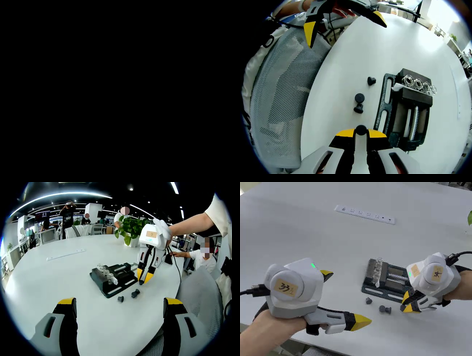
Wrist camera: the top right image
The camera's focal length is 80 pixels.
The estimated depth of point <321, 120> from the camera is one hundred fifty-one millimetres.
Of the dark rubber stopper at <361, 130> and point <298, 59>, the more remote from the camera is point <298, 59>.
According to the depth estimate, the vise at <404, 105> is one hundred nineteen millimetres from the camera.
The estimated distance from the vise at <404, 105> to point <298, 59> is three hundred two millimetres.
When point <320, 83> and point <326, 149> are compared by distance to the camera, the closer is point <326, 149>.
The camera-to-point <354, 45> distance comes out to two hundred twenty-one millimetres.
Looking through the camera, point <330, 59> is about two hundred nine millimetres away.
